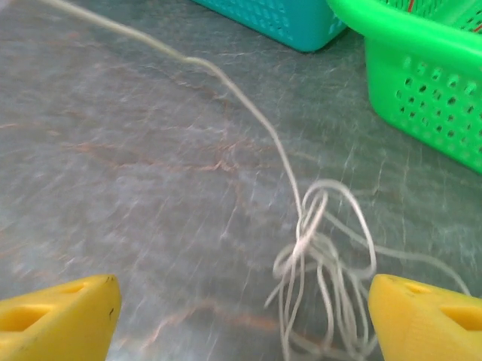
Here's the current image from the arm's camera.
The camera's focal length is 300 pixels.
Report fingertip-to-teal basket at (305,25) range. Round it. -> 19 cm
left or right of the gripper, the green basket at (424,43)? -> Right
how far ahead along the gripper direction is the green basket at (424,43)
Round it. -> 5 cm
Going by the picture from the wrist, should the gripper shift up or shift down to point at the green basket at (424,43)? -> Up
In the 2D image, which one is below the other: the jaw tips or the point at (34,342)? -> The point at (34,342)
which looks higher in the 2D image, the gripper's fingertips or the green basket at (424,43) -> The green basket at (424,43)
